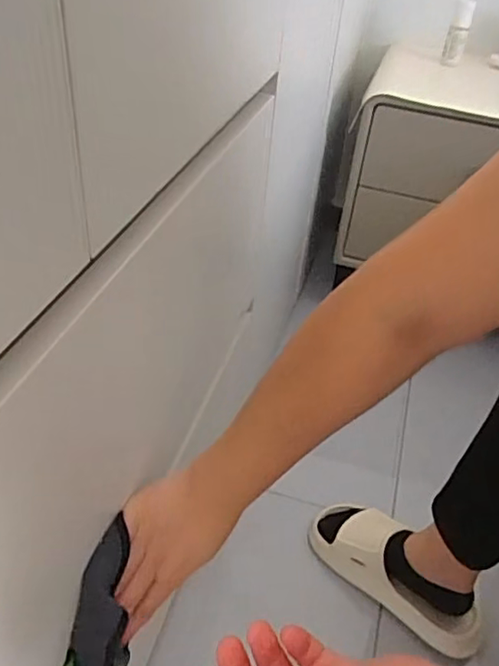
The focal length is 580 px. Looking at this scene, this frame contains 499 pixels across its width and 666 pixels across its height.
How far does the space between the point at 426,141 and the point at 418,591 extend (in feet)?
2.57

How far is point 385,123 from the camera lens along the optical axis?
1.06 meters

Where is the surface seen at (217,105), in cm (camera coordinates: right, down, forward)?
(-6.0, -42.8, 110.7)

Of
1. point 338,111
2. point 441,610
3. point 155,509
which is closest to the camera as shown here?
point 155,509

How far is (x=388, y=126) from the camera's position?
41.90 inches

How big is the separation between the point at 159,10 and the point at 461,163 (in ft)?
2.10

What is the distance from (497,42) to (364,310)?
3.643 ft

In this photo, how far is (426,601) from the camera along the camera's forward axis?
0.78 m

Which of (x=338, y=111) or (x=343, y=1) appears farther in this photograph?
(x=338, y=111)

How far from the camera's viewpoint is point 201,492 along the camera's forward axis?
472mm

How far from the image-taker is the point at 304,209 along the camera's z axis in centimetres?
117.7

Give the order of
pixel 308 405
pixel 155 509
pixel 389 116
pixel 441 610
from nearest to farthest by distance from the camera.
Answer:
pixel 308 405 → pixel 155 509 → pixel 441 610 → pixel 389 116

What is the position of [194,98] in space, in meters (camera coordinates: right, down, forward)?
(-0.098, -0.417, 1.049)

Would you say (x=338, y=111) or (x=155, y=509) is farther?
(x=338, y=111)

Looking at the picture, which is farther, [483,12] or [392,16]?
[392,16]

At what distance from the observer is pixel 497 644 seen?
75.4 cm

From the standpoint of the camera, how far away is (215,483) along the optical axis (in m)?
0.47

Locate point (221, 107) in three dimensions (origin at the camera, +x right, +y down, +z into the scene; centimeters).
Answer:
(-5.1, -42.5, 111.1)

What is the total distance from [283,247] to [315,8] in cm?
44.6

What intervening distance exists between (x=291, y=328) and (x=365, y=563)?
22.83 inches

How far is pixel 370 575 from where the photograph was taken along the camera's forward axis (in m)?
0.81

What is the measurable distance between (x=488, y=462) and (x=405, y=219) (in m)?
0.64

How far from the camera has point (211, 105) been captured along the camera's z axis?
3.628 feet
